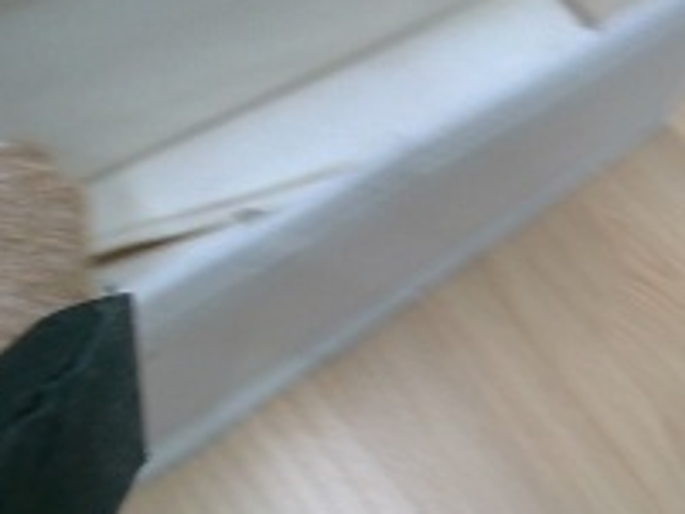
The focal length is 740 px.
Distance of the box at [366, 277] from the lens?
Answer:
The distance from the camera to the box at [366, 277] is 9.3 in.
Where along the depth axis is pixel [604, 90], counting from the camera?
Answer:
Measured from the camera, pixel [604, 90] is 9.6 in away.
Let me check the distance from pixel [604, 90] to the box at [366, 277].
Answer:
The vector from pixel [604, 90] to the box at [366, 277] has a length of 4.0 in.
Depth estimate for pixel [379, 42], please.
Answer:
The camera is separated from pixel [379, 42] by 12.8 in.
